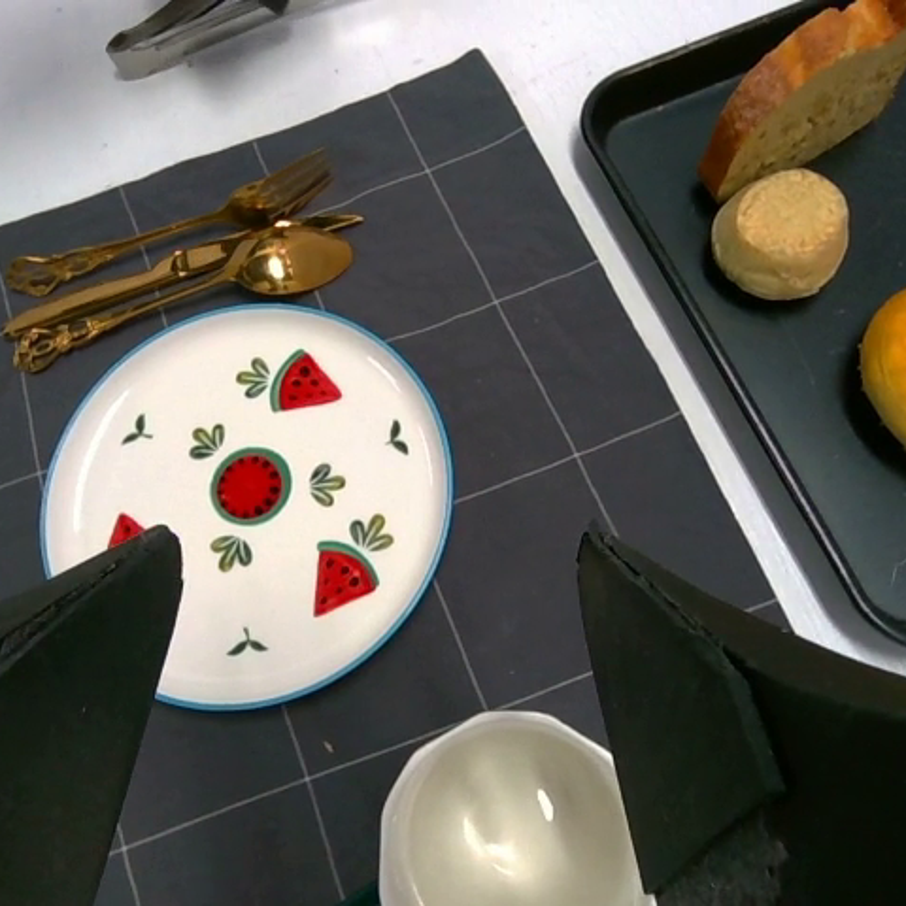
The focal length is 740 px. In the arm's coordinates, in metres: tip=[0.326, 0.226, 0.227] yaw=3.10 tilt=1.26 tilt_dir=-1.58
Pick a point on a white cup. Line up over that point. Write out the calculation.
White cup: pixel (504, 812)
Spot straight below the gripper: (436, 661)
Offset right in the picture ≈ 0.027 m
Offset up in the picture ≈ -0.058 m
Picture right, in the arm's axes = (cos(yaw), sin(yaw)) = (cos(3.10), sin(3.10)) = (-0.999, 0.042)
Picture up, in the arm's axes = (-sin(yaw), cos(yaw)) = (-0.042, -0.999)
Move = offset right × picture right + offset up × picture up = 0.027 × (-0.999, 0.042) + (-0.058) × (-0.042, -0.999) = (-0.025, 0.059) m
New position = tip + move = (0.326, 0.226) + (-0.025, 0.059) = (0.301, 0.285) m
Distance to move = √((-0.025)² + 0.059²) = 0.064 m
Already lined up (within 0.02 m)? 0.064 ≥ 0.02, so no
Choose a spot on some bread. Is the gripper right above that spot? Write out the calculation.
Bread: pixel (780, 236)
Spot straight below the gripper: (436, 661)
Offset right in the picture ≈ 0.171 m
Offset up in the picture ≈ 0.194 m
Picture right, in the arm's axes = (cos(yaw), sin(yaw)) = (cos(3.10), sin(3.10)) = (-0.999, 0.042)
Picture up, in the arm's axes = (-sin(yaw), cos(yaw)) = (-0.042, -0.999)
Move = offset right × picture right + offset up × picture up = 0.171 × (-0.999, 0.042) + 0.194 × (-0.042, -0.999) = (-0.179, -0.187) m
New position = tip + move = (0.326, 0.226) + (-0.179, -0.187) = (0.147, 0.039) m
Distance to move = √((-0.179)² + (-0.187)²) = 0.259 m
Lined up (within 0.02 m)? 0.259 ≥ 0.02, so no
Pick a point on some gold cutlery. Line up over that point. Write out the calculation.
Gold cutlery: pixel (268, 199)
Spot straight below the gripper: (436, 661)
Offset right in the picture ≈ -0.093 m
Offset up in the picture ≈ 0.253 m
Picture right, in the arm's axes = (cos(yaw), sin(yaw)) = (cos(3.10), sin(3.10)) = (-0.999, 0.042)
Picture up, in the arm's axes = (-sin(yaw), cos(yaw)) = (-0.042, -0.999)
Move = offset right × picture right + offset up × picture up = -0.093 × (-0.999, 0.042) + 0.253 × (-0.042, -0.999) = (0.082, -0.257) m
New position = tip + move = (0.326, 0.226) + (0.082, -0.257) = (0.408, -0.031) m
Distance to move = √(0.082² + (-0.257)²) = 0.270 m
Already lined up (within 0.02 m)? 0.270 ≥ 0.02, so no
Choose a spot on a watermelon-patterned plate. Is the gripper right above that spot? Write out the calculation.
Watermelon-patterned plate: pixel (268, 433)
Spot straight below the gripper: (436, 661)
Offset right in the picture ≈ -0.086 m
Offset up in the picture ≈ 0.116 m
Picture right, in the arm's axes = (cos(yaw), sin(yaw)) = (cos(3.10), sin(3.10)) = (-0.999, 0.042)
Picture up, in the arm's axes = (-sin(yaw), cos(yaw)) = (-0.042, -0.999)
Move = offset right × picture right + offset up × picture up = -0.086 × (-0.999, 0.042) + 0.116 × (-0.042, -0.999) = (0.081, -0.119) m
New position = tip + move = (0.326, 0.226) + (0.081, -0.119) = (0.407, 0.107) m
Distance to move = √(0.081² + (-0.119)²) = 0.144 m
Lined up (within 0.02 m)? 0.144 ≥ 0.02, so no
